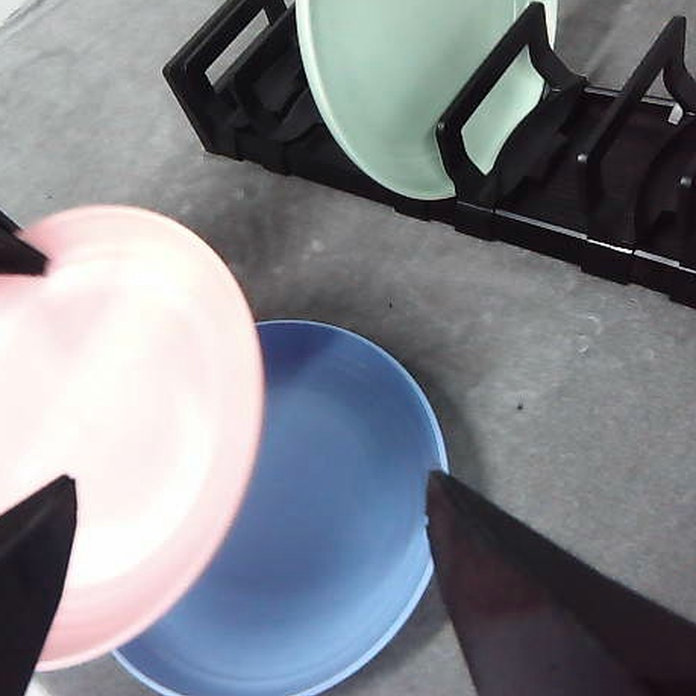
### In the hand cam, gripper up or down to aim squarely at the pale green plate seen at x=393, y=38?
Up.

### For this frame, decide whether the end effector is aligned with the pink plate seen at x=109, y=370 to within 4 centimetres.
No.

### fingers to the black rack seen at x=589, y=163 how far
27.2 centimetres.

### Which way, up or down in its own camera frame, should the end effector shift to point directly at the blue plate seen at x=319, y=572?
Down.

### So is the pale green plate seen at x=393, y=38 left of the fingers, or right of them?
Right.

### how far till the fingertips are even with the pale green plate seen at x=393, y=38
30.4 centimetres.

